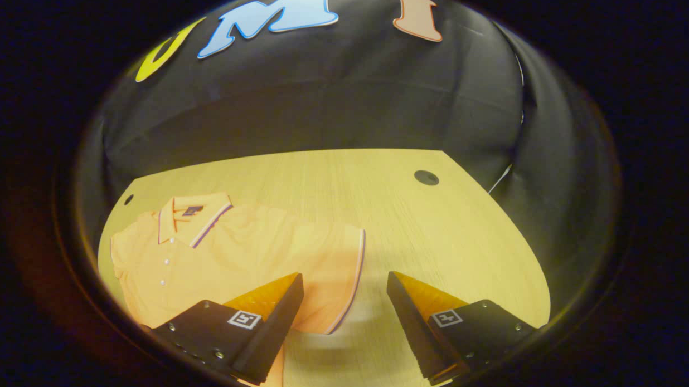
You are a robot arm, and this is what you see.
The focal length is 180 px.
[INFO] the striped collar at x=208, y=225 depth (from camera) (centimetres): 23.2
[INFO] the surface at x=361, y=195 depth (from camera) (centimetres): 31.1
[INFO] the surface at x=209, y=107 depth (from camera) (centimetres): 34.5
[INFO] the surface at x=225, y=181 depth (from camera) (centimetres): 35.2
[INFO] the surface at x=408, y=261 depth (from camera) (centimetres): 19.5
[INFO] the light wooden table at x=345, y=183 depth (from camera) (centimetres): 34.3
